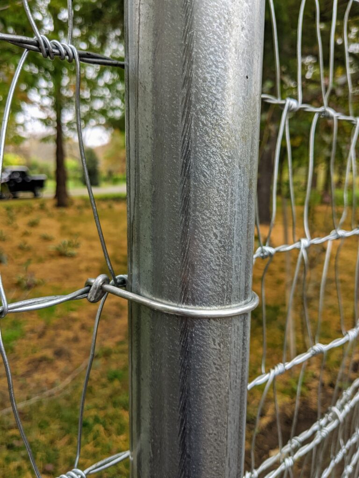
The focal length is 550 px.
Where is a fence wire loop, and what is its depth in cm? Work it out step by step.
Pixel: (97, 288)
Edges: (90, 301), (104, 274)
Size in the image = √((104 − 90)² + (301 − 274)²) = 30 px
Physical size ≈ 1.2 cm
Distance = focal length × physical size / size in the image = 550 × 1.2 / 30 = 22.0 cm
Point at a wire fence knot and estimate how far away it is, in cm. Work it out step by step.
Pixel: (56, 49)
Edges: (39, 42), (73, 55)
Size in the image = √((73 − 39)² + (55 − 42)²) = 36 px
Physical size ≈ 1.4 cm
Distance = focal length × physical size / size in the image = 550 × 1.4 / 36 = 21.4 cm
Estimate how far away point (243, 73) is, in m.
0.22
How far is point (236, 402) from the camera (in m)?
0.22
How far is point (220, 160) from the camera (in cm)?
21.8
